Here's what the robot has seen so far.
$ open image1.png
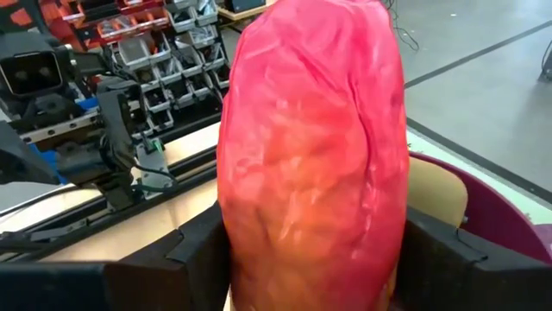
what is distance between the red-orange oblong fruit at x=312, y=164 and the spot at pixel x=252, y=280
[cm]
Around 3.5 cm
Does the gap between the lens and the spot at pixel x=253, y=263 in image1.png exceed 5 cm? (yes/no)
Yes
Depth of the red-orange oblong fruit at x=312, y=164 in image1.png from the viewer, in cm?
Around 6.4 cm
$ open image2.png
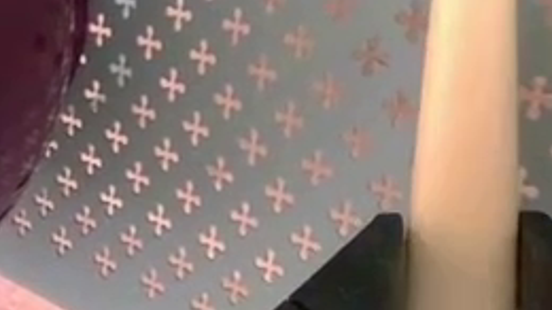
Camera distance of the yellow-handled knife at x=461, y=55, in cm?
Around 9.8 cm
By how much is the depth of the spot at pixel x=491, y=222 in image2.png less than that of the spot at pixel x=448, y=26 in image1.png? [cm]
298.1 cm
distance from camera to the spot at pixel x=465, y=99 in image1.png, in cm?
Around 200.0 cm
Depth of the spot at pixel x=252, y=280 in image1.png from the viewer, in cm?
Around 7.3 cm
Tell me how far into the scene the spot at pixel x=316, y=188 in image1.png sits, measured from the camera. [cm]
Around 6.4 cm
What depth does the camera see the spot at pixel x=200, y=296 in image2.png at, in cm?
Around 16.5 cm
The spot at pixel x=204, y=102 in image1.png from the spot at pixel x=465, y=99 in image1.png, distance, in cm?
Around 195.5 cm
